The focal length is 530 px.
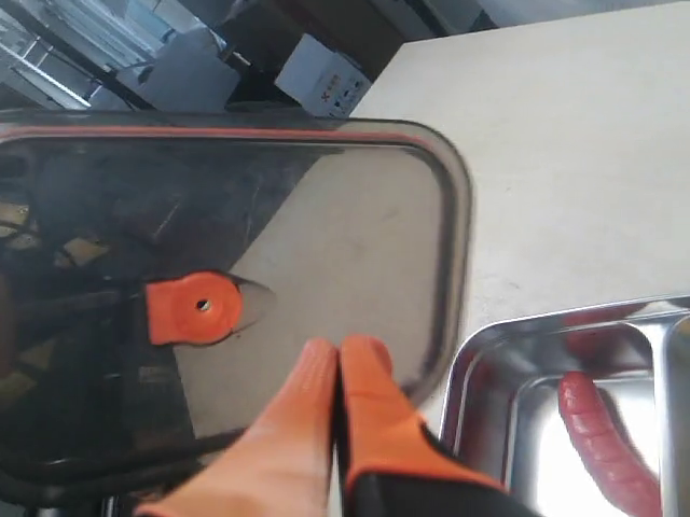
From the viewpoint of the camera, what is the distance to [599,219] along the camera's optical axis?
435 mm

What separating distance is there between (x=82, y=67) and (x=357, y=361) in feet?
5.200

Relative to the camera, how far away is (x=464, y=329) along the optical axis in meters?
0.477

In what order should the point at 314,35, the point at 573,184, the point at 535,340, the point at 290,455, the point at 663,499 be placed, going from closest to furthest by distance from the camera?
the point at 290,455 → the point at 663,499 → the point at 535,340 → the point at 573,184 → the point at 314,35

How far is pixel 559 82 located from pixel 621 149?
15.1 centimetres

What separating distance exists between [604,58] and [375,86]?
496 millimetres

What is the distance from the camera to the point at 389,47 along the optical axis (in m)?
1.931

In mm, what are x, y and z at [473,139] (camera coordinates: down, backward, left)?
(-141, -635, -157)

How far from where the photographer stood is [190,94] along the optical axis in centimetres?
200.5

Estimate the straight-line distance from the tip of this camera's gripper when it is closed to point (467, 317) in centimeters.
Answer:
38.1

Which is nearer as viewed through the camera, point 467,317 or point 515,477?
point 515,477

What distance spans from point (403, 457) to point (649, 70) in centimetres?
53.3

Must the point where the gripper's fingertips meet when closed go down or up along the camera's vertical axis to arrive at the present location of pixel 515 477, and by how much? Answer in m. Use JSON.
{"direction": "down", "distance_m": 0.117}

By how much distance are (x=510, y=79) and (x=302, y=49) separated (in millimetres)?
1108

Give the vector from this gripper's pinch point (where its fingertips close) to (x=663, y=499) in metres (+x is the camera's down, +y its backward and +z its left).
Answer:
(0.082, -0.135, -0.153)

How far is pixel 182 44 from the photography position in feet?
6.620

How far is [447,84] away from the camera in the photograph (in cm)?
76.7

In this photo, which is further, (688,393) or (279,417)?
(688,393)

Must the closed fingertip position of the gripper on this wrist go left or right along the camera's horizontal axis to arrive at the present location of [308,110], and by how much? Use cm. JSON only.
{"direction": "left", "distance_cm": 10.8}

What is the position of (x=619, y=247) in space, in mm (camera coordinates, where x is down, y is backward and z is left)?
(-8, -407, -211)

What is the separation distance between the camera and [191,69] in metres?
2.016

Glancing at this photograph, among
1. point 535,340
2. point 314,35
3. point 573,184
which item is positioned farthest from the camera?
point 314,35

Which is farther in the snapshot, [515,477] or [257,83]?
[257,83]

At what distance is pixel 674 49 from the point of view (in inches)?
18.80

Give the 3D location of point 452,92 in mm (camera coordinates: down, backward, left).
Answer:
(-233, -744, -154)

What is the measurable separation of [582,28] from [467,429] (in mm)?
482

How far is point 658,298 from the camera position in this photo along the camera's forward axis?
29.7 cm
